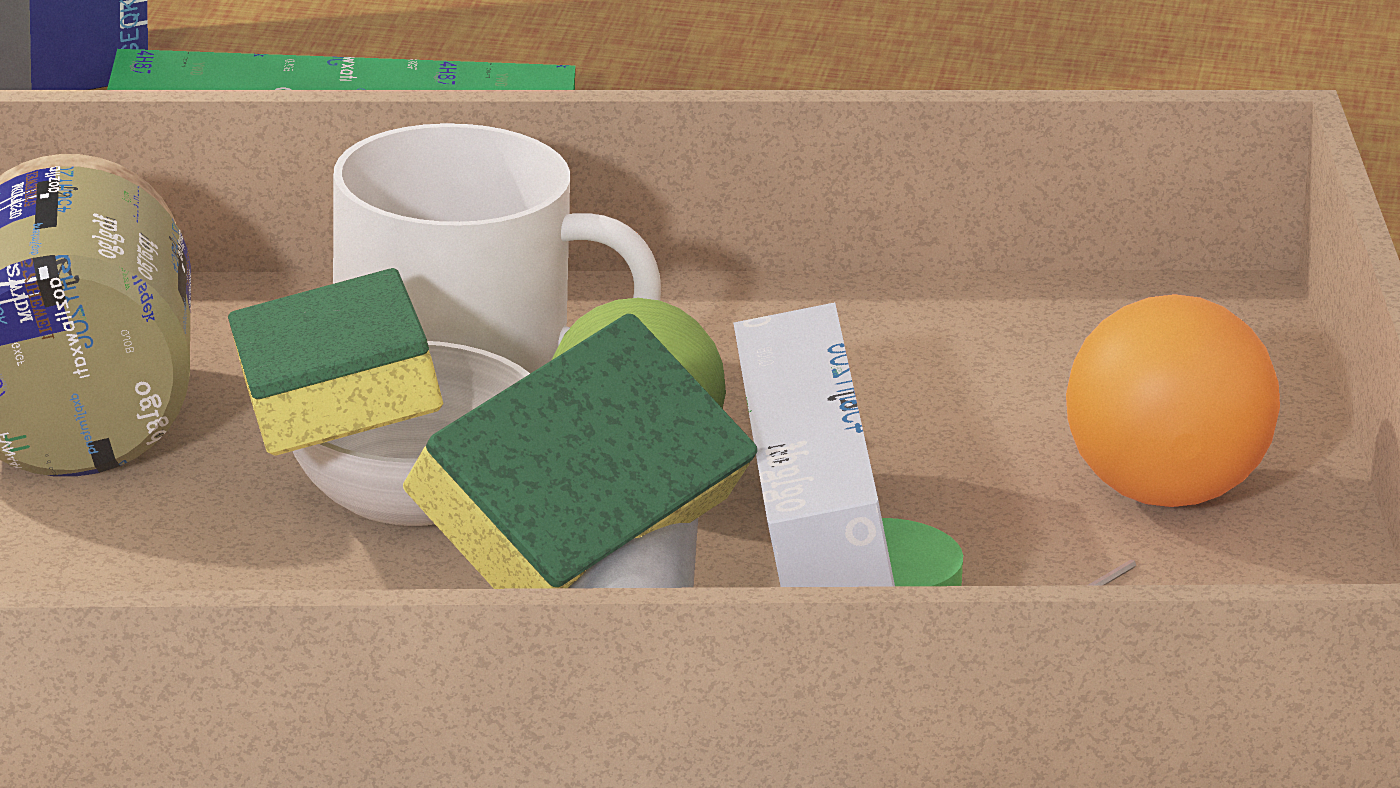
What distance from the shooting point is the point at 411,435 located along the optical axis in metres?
2.263

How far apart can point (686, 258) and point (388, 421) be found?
283 mm

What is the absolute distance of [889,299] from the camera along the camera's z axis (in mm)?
2394

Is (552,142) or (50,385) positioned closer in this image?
(50,385)

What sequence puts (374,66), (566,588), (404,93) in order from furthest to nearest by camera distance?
(374,66)
(404,93)
(566,588)

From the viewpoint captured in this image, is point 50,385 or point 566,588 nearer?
point 566,588

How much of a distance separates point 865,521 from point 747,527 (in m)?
0.160

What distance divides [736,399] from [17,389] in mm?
273

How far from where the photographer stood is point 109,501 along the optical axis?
2.231 metres

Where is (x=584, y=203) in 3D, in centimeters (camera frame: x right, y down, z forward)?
(-4.4, -7.3, 239.4)

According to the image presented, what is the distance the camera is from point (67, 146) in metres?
2.369

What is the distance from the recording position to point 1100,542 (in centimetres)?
222.7

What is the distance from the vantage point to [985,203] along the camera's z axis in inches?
94.71

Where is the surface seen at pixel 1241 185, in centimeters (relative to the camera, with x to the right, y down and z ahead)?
(20.9, -8.1, 240.9)

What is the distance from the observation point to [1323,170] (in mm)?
2371

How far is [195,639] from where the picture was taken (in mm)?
2025

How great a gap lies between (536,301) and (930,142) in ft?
0.637
